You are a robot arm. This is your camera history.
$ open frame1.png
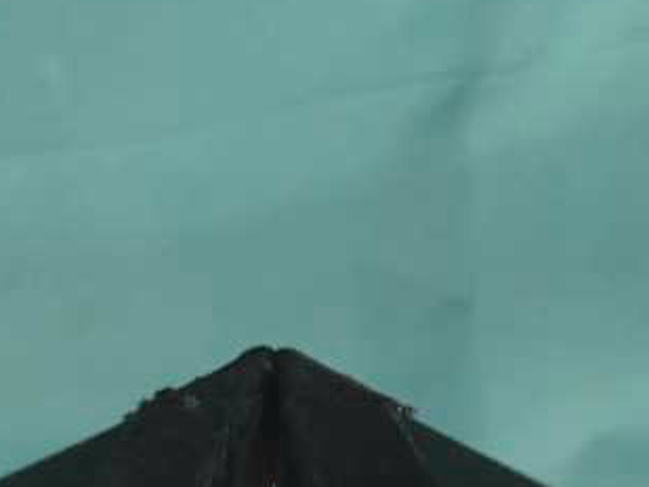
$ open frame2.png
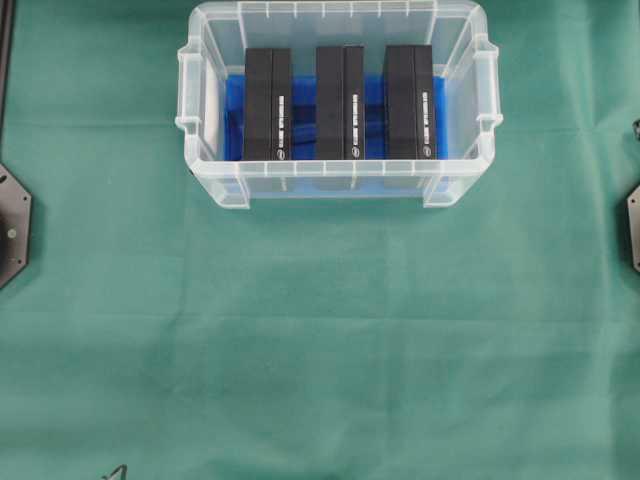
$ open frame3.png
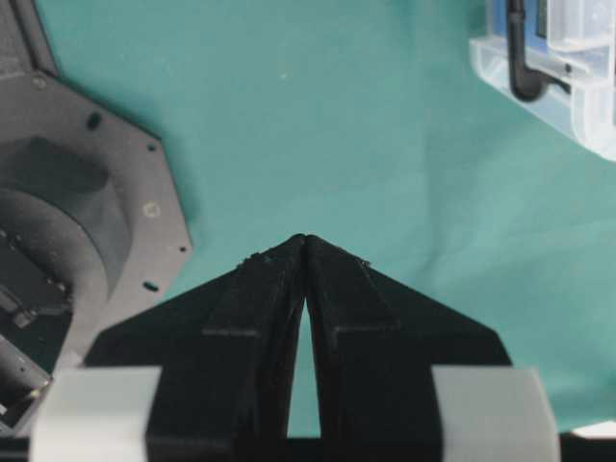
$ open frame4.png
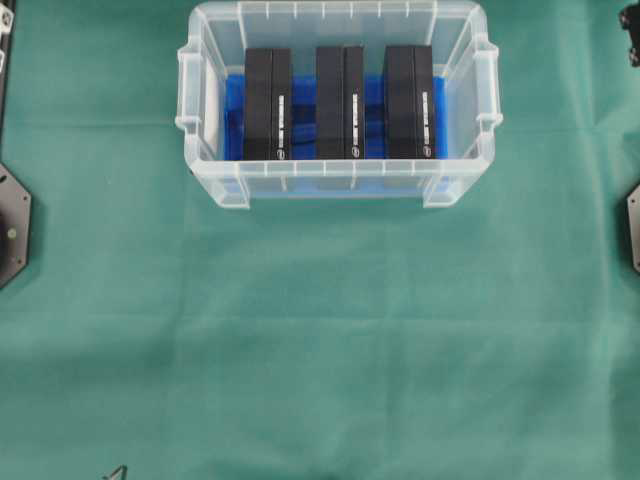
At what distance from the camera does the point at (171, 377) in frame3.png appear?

8.4 cm

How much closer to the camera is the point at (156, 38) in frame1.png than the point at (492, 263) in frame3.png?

7.5 cm

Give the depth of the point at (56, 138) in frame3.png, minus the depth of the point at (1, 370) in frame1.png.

-6.3 cm

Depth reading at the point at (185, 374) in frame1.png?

49.2 cm

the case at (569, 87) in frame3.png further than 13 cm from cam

Yep

